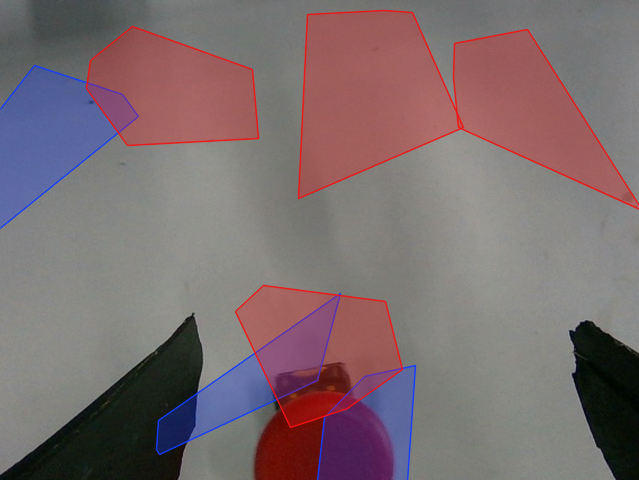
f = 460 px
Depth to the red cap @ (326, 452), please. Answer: ~118 millimetres.
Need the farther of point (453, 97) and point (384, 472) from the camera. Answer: Point (453, 97).
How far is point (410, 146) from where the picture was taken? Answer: ~212 millimetres.
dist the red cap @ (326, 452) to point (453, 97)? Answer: ~172 millimetres.
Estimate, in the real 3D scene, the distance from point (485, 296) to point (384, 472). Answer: ~106 millimetres.
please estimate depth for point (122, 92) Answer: ~218 millimetres.
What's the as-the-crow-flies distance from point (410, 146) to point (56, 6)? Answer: ~184 millimetres.
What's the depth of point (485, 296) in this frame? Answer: ~199 millimetres.
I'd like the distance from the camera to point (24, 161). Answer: ~213 millimetres.
